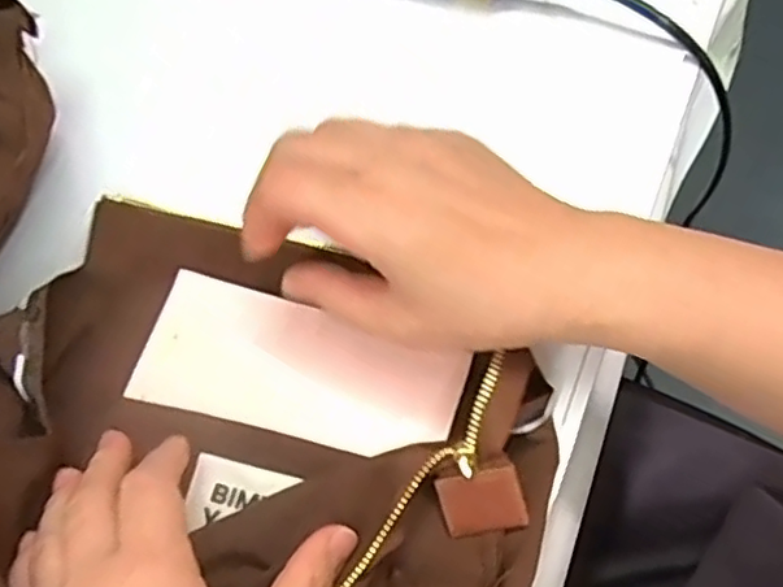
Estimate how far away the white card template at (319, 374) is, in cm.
35.9
